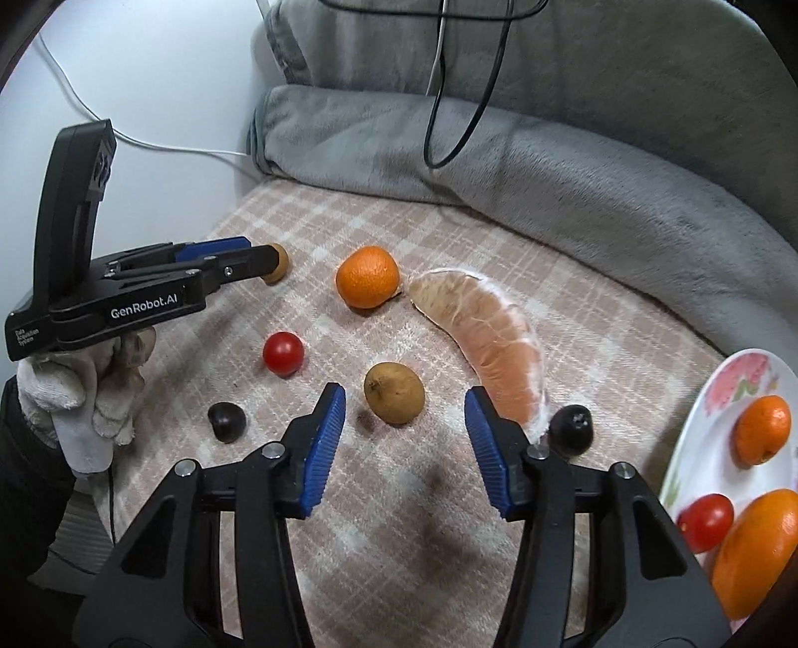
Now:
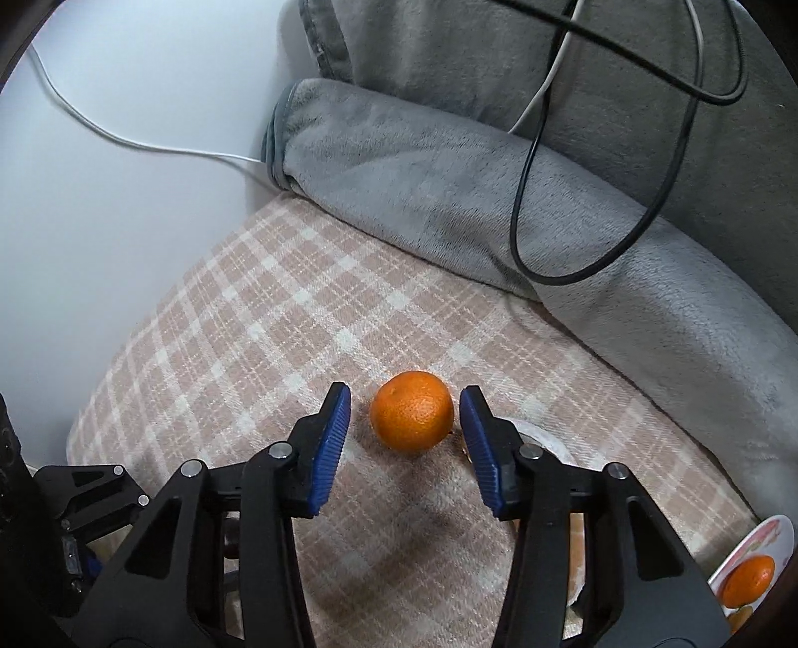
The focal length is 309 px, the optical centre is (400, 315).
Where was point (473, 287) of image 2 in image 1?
[412, 206]
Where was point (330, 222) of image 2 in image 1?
[304, 188]
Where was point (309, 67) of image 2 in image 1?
[278, 78]
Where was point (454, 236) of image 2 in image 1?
[392, 170]
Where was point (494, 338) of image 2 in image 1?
[430, 232]
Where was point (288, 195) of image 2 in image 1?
[270, 179]
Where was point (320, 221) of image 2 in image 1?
[296, 190]
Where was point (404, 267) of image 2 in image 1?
[360, 204]
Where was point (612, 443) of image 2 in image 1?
[545, 291]
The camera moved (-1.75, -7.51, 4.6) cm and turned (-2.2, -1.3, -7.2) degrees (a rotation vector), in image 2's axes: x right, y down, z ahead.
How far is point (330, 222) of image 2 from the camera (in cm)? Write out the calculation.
Match in image 1: (304, 188)
Lens distortion: too large to triangulate
Estimated depth ≈ 22.9 cm
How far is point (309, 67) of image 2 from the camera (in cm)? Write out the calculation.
Match in image 1: (278, 78)
Lens distortion: too large to triangulate
Estimated depth ≈ 21.3 cm
